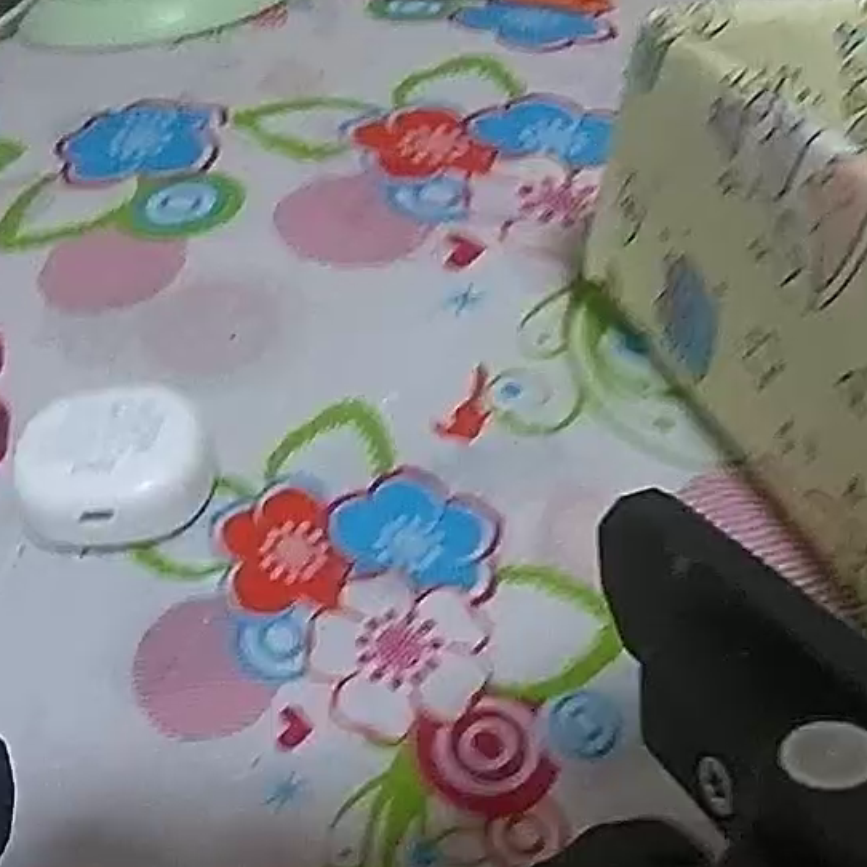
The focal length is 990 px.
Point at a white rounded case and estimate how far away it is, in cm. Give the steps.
Pixel: (109, 469)
Edges: (14, 492), (211, 448)
Apparent size = sqrt((211 - 14)^2 + (492 - 448)^2) = 202 px
True size: about 5.1 cm
Distance from the camera = focal length * true size / apparent size = 990 * 5.1 / 202 = 25.0 cm
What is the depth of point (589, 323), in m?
0.296
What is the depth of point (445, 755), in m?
0.198
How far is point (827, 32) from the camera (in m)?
0.248
